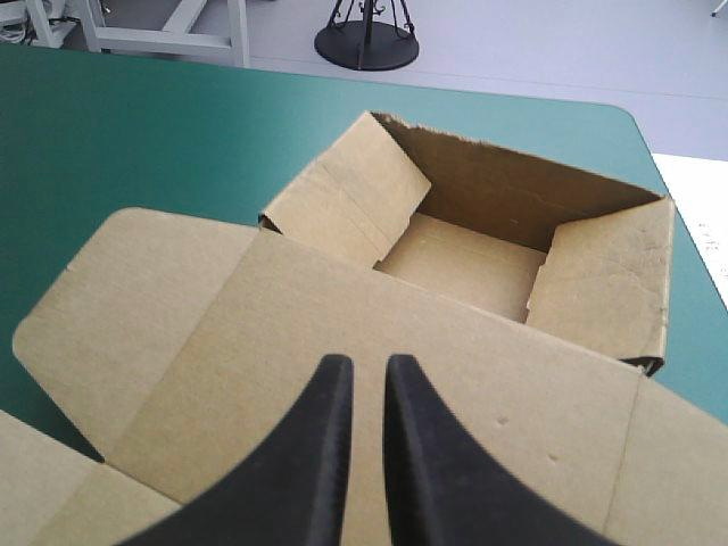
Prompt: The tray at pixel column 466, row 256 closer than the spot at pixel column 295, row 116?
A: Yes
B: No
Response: A

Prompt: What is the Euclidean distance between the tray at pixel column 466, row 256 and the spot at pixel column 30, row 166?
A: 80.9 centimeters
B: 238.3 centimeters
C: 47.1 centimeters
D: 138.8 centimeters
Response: C

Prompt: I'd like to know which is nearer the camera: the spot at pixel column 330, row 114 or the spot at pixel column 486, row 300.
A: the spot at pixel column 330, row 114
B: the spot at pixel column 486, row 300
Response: B

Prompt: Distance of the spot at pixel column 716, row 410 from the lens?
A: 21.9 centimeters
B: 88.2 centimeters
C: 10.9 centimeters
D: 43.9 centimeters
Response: D

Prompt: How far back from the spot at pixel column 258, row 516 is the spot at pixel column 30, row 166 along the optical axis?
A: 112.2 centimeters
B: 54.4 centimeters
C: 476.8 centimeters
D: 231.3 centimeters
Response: B

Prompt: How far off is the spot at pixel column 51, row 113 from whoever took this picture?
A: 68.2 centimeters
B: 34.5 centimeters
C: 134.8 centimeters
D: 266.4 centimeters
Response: A

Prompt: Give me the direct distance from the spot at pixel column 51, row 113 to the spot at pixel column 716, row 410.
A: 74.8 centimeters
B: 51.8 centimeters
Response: A

